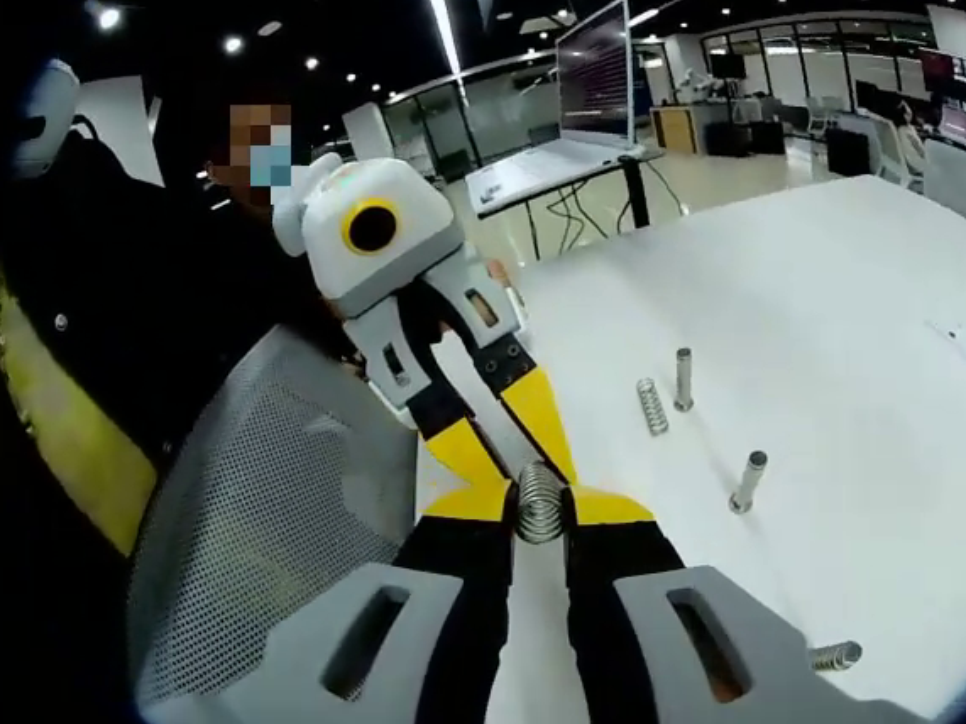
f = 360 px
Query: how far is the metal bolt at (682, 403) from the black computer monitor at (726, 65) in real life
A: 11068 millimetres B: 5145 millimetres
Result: B
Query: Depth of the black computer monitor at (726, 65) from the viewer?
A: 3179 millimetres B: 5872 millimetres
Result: A
